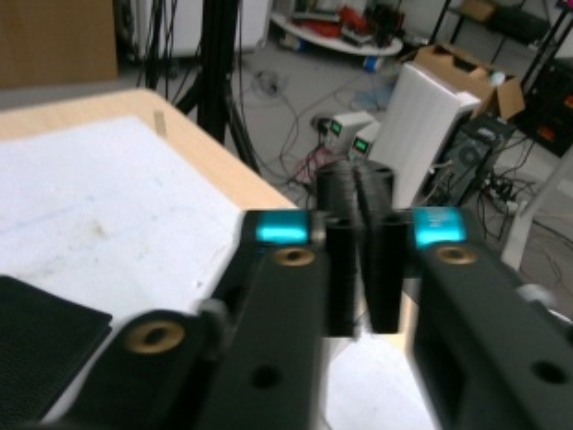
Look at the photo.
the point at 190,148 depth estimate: 524 millimetres.
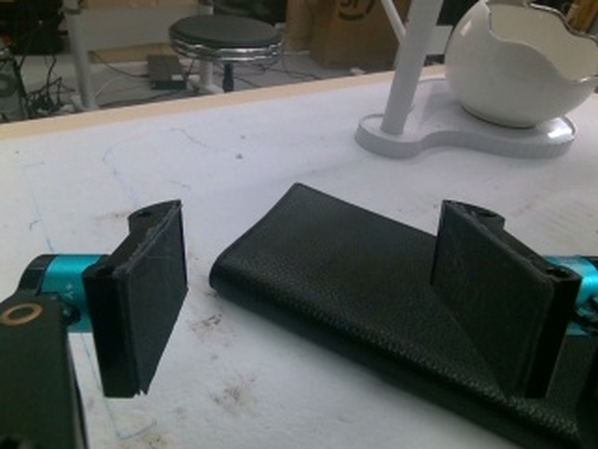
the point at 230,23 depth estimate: 1145 millimetres.
